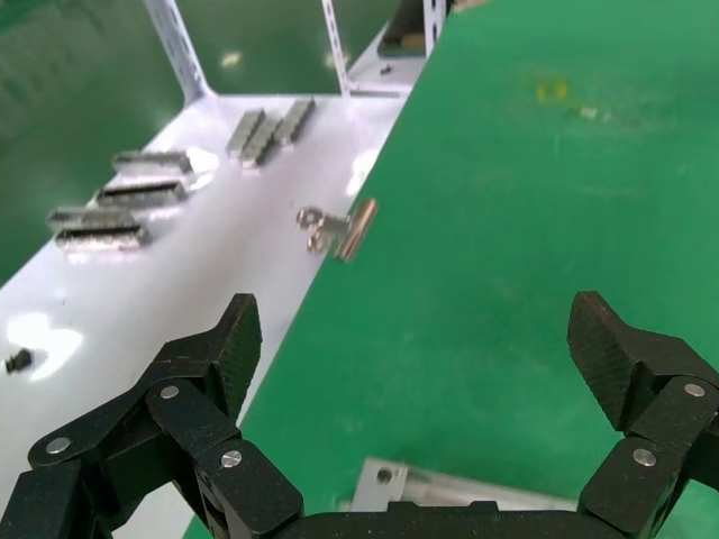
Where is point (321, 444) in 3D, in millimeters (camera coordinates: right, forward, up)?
(-22, 288, -103)

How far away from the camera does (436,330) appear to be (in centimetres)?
32.7

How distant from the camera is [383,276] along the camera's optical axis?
36.8 cm

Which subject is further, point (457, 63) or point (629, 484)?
point (457, 63)

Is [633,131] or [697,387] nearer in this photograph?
[697,387]

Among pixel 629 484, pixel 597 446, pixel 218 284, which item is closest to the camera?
pixel 629 484

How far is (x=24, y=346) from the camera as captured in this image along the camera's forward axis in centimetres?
48.9

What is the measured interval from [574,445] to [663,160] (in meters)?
0.27

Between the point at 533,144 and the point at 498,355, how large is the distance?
228 mm

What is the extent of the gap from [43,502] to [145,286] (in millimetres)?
471

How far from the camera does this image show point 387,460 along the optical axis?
274mm

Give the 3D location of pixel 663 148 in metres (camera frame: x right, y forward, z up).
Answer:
(0.262, 0.410, 0.104)

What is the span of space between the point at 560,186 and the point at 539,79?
179 millimetres

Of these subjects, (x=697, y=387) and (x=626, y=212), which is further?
(x=626, y=212)

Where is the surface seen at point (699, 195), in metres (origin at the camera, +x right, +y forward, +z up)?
(0.264, 0.367, 0.057)

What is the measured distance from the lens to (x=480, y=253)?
14.39 inches

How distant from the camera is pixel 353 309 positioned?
1.154 feet

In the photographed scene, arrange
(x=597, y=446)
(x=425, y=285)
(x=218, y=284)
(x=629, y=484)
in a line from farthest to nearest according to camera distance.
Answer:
(x=218, y=284) > (x=425, y=285) > (x=597, y=446) > (x=629, y=484)

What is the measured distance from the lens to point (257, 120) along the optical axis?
69.8 centimetres

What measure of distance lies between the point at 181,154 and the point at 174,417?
2.013 ft

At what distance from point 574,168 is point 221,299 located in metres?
0.35

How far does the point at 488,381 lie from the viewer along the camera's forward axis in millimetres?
296

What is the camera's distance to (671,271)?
32.6 cm
